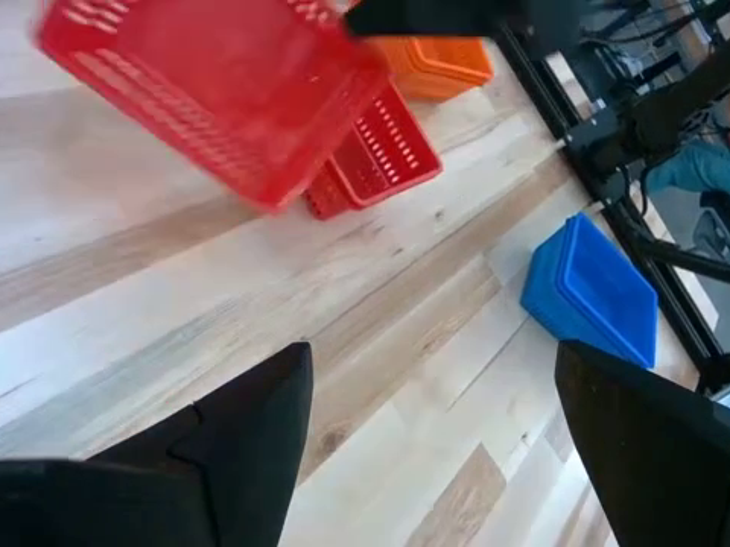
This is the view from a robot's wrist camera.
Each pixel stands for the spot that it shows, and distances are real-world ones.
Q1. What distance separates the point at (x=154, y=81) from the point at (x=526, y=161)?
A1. ~50.8 cm

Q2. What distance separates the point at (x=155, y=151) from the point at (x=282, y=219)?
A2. ~10.3 cm

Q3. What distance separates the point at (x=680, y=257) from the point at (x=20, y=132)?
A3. ~79.7 cm

